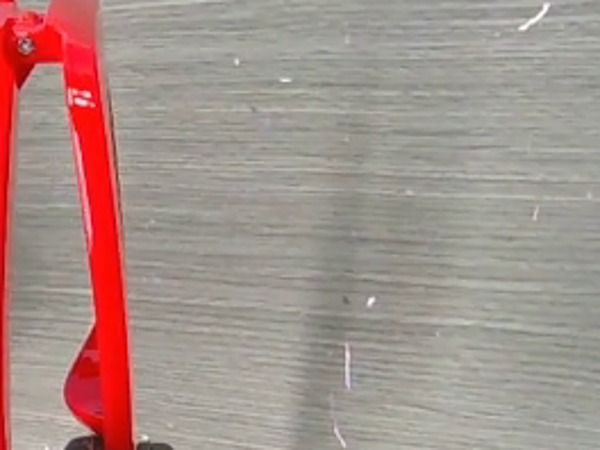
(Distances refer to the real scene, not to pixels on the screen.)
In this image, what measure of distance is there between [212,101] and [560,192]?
0.132m

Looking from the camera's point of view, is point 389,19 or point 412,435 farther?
point 389,19

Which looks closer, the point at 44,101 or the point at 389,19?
the point at 389,19

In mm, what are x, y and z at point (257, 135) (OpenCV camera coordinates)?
(-17, -34, 356)

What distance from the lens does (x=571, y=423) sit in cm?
31.7

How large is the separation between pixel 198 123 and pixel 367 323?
0.339 ft

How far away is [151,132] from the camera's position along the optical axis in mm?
366

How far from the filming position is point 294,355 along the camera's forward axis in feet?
1.115

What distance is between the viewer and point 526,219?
1.085ft

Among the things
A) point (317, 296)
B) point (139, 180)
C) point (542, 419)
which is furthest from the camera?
point (139, 180)

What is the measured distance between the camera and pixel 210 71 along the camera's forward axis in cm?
36.4

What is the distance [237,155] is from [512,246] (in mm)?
107

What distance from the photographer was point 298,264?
345 mm

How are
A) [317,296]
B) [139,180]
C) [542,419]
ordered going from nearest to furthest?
[542,419]
[317,296]
[139,180]

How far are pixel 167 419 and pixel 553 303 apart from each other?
0.147 m

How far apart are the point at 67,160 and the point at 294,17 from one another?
10.7 cm

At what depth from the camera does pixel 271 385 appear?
13.38 inches

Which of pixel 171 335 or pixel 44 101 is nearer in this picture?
pixel 171 335

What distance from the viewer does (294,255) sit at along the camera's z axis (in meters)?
0.346

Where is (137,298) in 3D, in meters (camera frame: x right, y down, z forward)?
(-0.065, 0.029, 0.357)

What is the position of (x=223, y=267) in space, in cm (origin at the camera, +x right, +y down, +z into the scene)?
(-3.0, 1.6, 35.1)

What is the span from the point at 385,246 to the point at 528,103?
68 mm

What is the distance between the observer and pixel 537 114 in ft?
1.100
